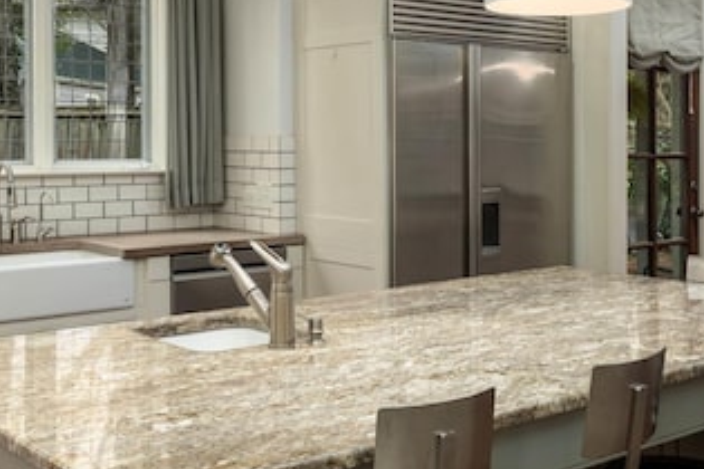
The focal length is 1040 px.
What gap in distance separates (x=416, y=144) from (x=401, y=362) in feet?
7.89

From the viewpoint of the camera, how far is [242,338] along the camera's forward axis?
295cm

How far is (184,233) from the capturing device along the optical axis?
5.31 m

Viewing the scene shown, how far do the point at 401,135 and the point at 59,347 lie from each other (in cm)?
237

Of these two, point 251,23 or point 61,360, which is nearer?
point 61,360

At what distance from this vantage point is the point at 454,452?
1833mm

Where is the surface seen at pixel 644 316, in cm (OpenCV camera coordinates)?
(85, 23, 303)

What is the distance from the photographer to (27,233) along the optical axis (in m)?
4.93

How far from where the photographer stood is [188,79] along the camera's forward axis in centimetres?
526

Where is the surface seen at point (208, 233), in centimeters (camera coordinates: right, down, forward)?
(-72, -1, 525)

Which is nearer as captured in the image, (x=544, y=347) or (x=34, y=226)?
(x=544, y=347)

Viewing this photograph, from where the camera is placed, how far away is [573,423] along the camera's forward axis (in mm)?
2206

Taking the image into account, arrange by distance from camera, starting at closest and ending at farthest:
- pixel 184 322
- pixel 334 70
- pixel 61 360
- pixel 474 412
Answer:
pixel 474 412
pixel 61 360
pixel 184 322
pixel 334 70

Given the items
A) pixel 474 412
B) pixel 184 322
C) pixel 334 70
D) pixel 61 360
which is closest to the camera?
pixel 474 412

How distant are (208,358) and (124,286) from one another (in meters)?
2.17

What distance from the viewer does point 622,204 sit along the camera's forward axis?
5484 millimetres

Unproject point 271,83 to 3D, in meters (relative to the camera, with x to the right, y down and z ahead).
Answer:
(-0.40, -0.75, 5.14)

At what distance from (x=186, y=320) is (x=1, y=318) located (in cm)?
150

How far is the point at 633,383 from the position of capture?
2180mm

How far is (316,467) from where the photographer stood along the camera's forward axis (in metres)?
1.72

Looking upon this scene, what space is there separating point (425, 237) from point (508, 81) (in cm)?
94

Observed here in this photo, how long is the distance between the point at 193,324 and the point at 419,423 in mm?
1315

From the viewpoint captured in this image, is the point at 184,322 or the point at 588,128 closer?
the point at 184,322
